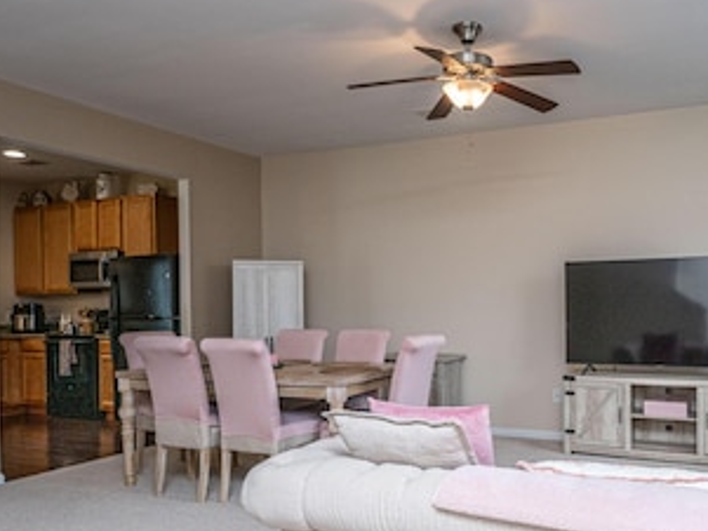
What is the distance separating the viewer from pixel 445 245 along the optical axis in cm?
561

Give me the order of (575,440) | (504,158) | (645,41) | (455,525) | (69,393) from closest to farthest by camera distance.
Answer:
(455,525) < (645,41) < (575,440) < (504,158) < (69,393)

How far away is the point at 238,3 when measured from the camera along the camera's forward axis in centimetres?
335

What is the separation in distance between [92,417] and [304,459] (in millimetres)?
5429

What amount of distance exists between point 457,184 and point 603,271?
160 centimetres

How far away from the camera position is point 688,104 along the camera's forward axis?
446cm

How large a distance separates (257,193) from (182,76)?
2.32m

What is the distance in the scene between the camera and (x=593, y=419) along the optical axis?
14.1 feet

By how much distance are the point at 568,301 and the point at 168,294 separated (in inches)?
135

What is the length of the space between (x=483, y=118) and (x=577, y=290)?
1582 mm

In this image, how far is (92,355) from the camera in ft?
22.5

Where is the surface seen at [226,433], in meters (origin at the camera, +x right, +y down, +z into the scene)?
(-0.69, 0.98, 3.78)

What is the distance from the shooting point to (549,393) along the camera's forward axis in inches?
197

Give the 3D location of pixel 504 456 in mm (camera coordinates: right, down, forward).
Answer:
(1111, 1406, 4425)

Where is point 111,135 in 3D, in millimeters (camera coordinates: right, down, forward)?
(-1752, -959, 5362)

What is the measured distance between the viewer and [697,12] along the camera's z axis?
3069 mm

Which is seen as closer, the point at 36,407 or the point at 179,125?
the point at 179,125

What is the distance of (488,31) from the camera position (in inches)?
136

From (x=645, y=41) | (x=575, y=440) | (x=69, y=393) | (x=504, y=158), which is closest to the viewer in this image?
(x=645, y=41)

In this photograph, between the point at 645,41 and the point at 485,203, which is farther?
the point at 485,203

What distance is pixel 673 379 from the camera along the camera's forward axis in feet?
13.3

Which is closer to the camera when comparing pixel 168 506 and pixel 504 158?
pixel 168 506

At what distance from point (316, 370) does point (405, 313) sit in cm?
178
